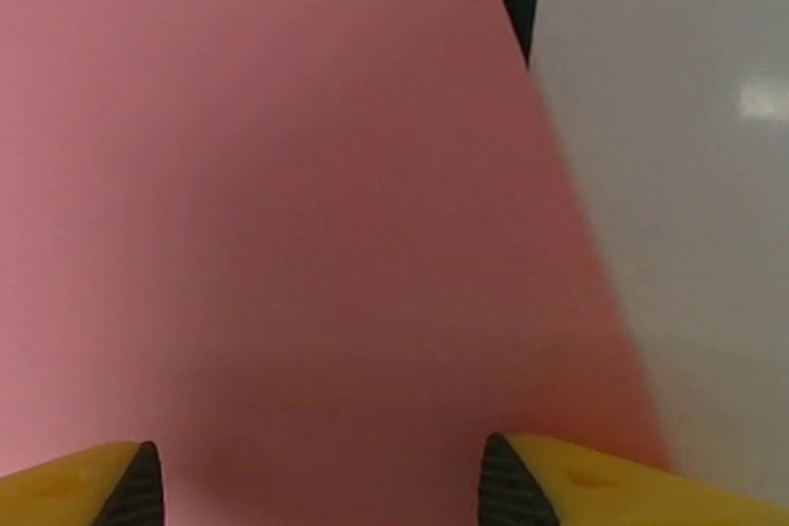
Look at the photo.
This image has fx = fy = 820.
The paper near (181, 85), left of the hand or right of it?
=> left
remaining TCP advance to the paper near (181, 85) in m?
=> 0.028
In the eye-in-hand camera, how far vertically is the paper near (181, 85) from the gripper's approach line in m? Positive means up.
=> +0.037
